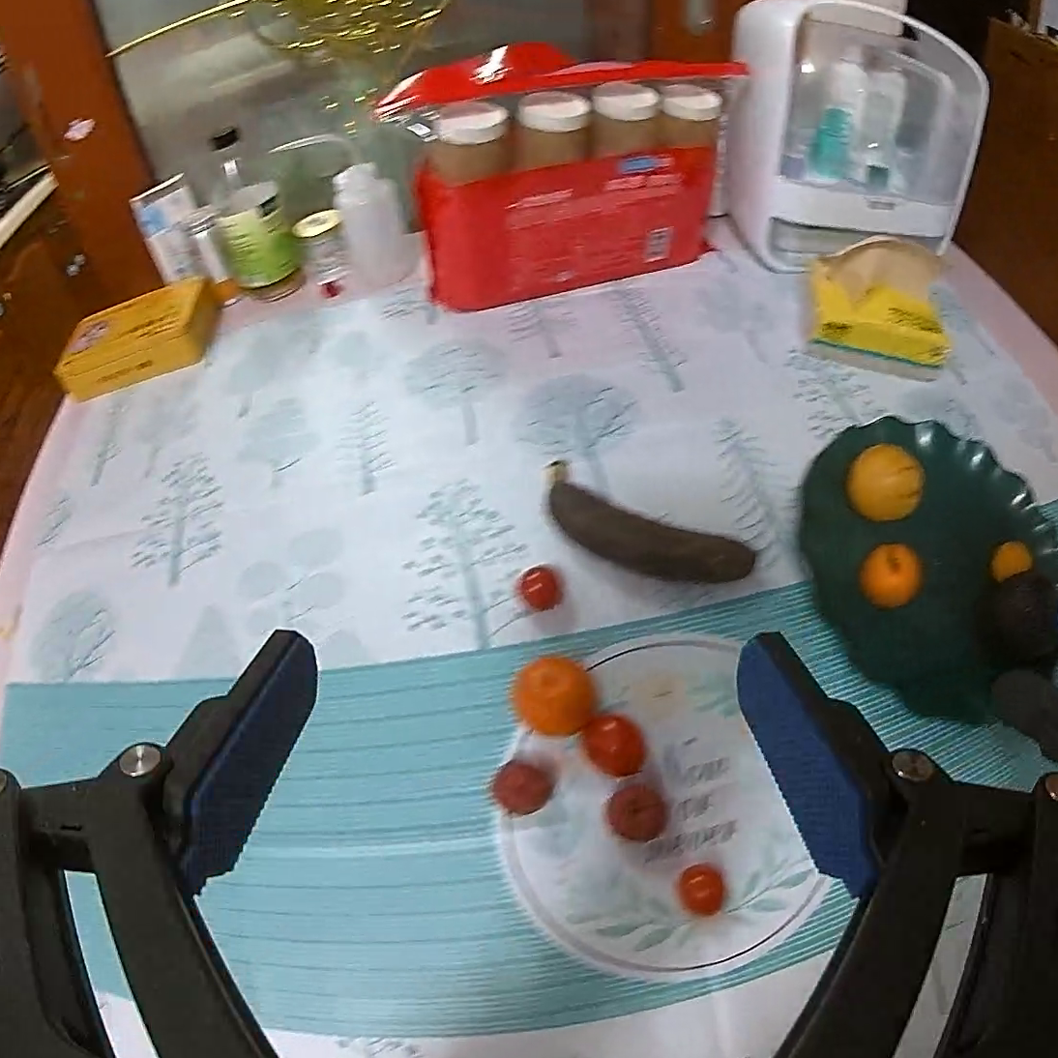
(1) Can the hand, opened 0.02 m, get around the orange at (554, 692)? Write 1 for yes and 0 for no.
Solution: 0
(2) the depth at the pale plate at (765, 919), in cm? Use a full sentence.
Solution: Along the camera's viewing axis, the pale plate at (765, 919) is 22.7 cm out.
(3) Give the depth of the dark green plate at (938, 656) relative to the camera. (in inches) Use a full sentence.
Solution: In camera coordinates, the dark green plate at (938, 656) has a depth of 11.6 in.
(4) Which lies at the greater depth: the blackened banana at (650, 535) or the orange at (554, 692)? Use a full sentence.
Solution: Of the blackened banana at (650, 535) and the orange at (554, 692), the more remote from the camera is the blackened banana.
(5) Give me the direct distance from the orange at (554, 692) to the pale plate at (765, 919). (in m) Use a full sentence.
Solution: The actual distance between the orange at (554, 692) and the pale plate at (765, 919) is close to 0.174 m.
